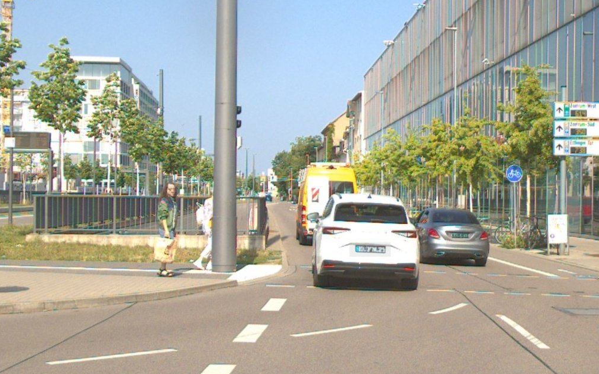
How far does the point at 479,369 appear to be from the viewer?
30.0 feet

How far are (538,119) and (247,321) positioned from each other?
81.8 feet

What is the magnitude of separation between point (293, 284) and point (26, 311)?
5751mm

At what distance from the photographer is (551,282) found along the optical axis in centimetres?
2009

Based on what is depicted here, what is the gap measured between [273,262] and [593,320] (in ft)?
36.8

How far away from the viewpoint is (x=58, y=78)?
34.8m

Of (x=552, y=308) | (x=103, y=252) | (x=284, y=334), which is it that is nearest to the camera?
(x=284, y=334)

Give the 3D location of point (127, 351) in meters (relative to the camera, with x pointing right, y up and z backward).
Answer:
(-1.74, -1.59, -9.98)

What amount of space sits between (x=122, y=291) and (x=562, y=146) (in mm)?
19087

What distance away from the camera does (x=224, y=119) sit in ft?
62.8

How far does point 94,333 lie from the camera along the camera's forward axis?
1130cm

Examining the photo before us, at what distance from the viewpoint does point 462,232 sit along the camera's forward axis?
78.1 feet

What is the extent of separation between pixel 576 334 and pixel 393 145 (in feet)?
212

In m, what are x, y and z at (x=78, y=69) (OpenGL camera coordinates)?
(-7.79, 3.95, -34.99)

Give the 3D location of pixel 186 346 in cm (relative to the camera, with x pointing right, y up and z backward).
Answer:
(-122, -164, -1052)

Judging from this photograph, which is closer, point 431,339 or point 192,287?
point 431,339

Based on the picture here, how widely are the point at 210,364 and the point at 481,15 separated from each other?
174 feet

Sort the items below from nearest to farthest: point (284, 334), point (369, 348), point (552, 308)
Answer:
point (369, 348) → point (284, 334) → point (552, 308)

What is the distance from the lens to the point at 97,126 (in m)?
44.5

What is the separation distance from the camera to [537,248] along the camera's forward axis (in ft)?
114

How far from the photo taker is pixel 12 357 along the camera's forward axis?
965 centimetres

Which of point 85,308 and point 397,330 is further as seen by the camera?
point 85,308
